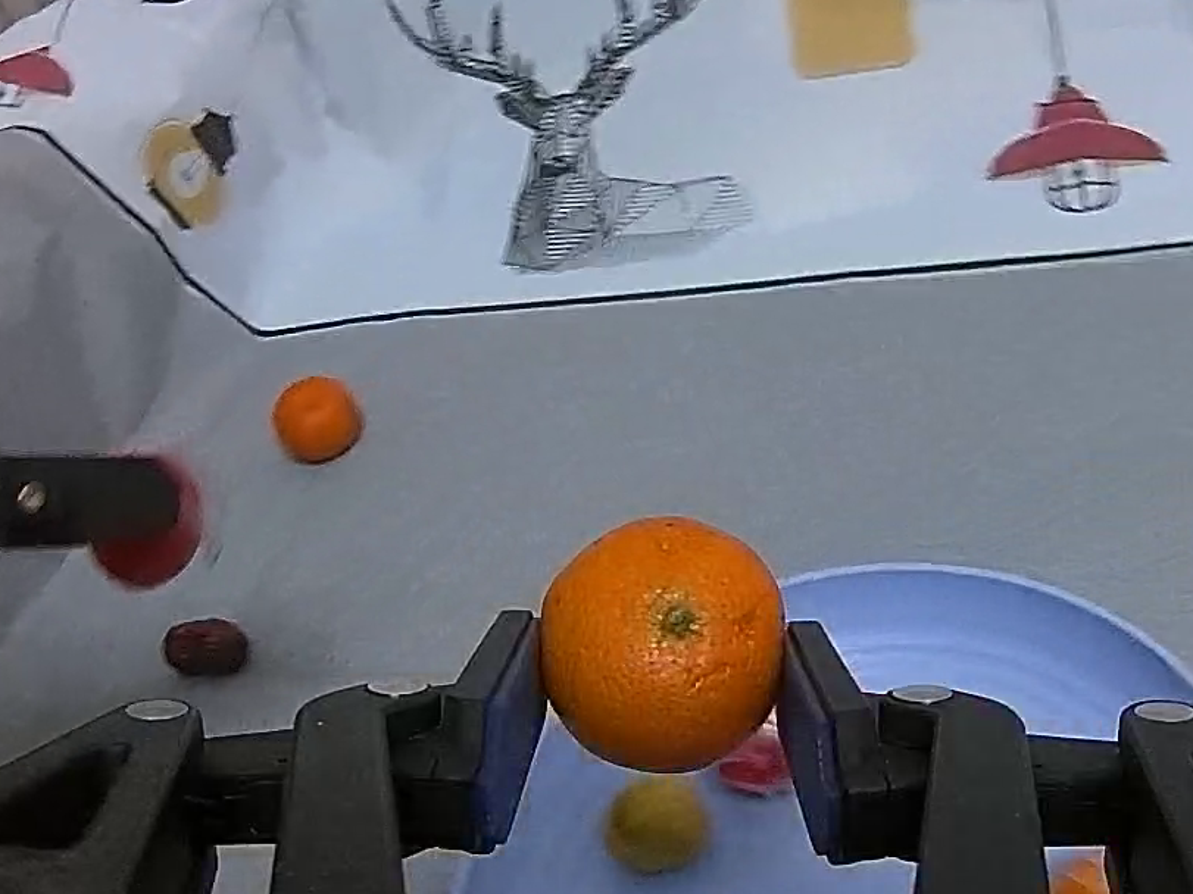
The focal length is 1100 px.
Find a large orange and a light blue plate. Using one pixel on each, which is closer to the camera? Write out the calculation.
Large orange: pixel (662, 644), depth ≈ 12.6 cm
Light blue plate: pixel (983, 622), depth ≈ 28.6 cm
Comparison: 12.6 < 28.6
Answer: large orange
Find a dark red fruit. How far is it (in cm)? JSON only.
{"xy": [206, 647], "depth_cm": 35.8}
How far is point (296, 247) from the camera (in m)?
0.578
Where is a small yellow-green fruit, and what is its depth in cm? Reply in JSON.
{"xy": [655, 828], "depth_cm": 26.2}
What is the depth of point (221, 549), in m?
0.423
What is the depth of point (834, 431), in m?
0.386
